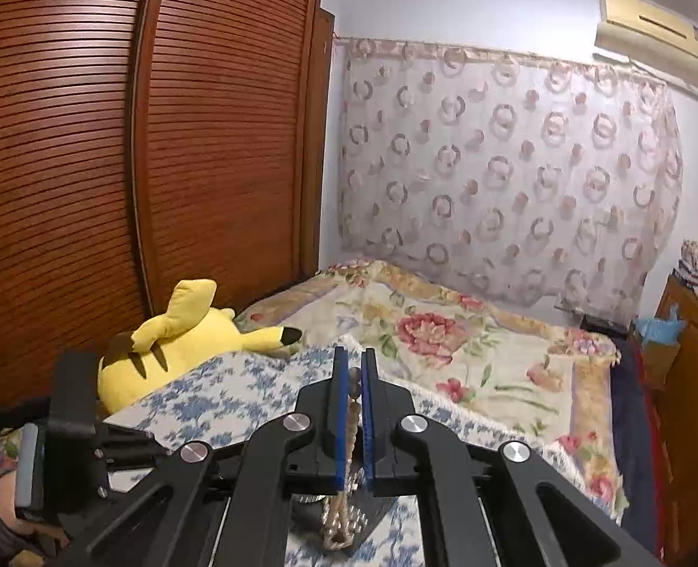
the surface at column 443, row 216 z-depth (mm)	2002
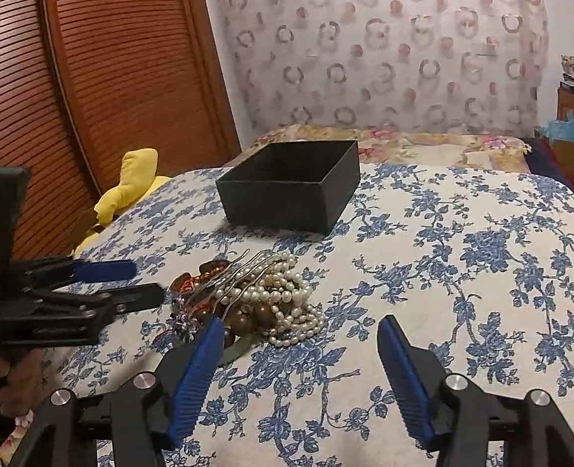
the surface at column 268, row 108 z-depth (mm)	2255
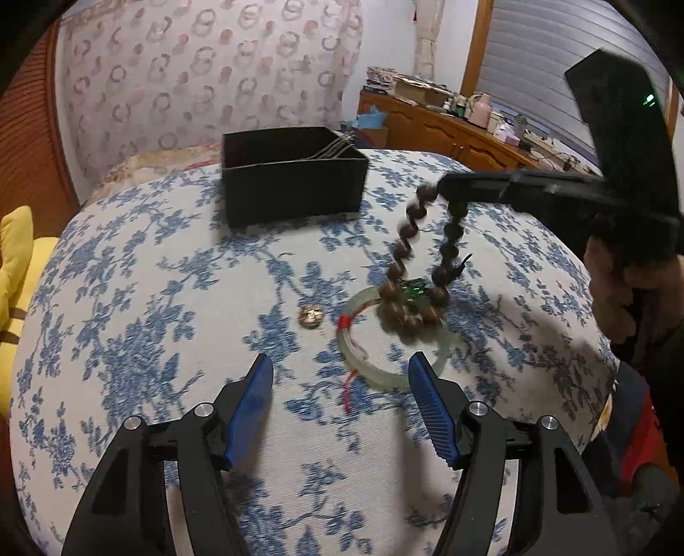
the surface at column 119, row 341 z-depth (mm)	126
